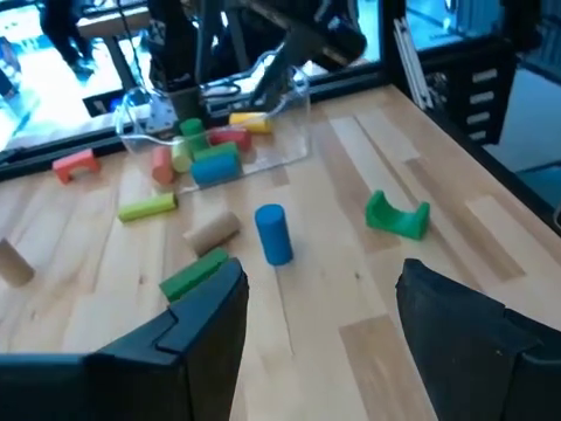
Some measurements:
**Question:** Which is further off, the surface at x=35, y=18 or the surface at x=443, y=213?
**Answer:** the surface at x=35, y=18

**Question:** Which is further off, the surface at x=263, y=310 or the surface at x=235, y=333?
**Answer:** the surface at x=263, y=310

**Question:** Which is further off, the surface at x=532, y=290 or the surface at x=418, y=246?
**Answer:** the surface at x=418, y=246

**Question:** Where along the depth axis is the surface at x=560, y=344, counting from the camera (m)?
**Answer:** 0.060 m

**Question:** Give me the direct distance from the surface at x=418, y=246 to the surface at x=560, y=344. (Unit: m)
**Answer:** 0.333 m

**Question:** How far do you reckon the surface at x=263, y=310 is from the surface at x=532, y=290 (m)?
**Answer:** 0.237 m

